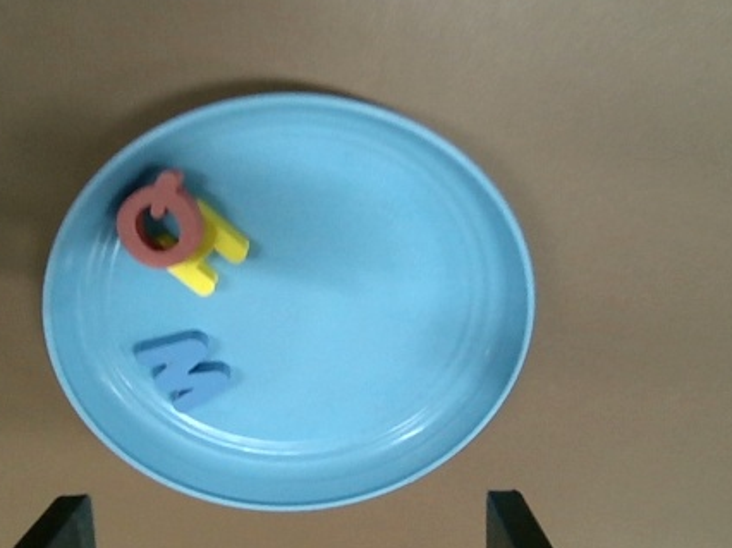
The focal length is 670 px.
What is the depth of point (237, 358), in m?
0.297
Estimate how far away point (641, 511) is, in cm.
36.9
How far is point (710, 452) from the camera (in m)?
0.353
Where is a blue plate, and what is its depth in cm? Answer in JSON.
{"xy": [349, 413], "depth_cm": 31.5}
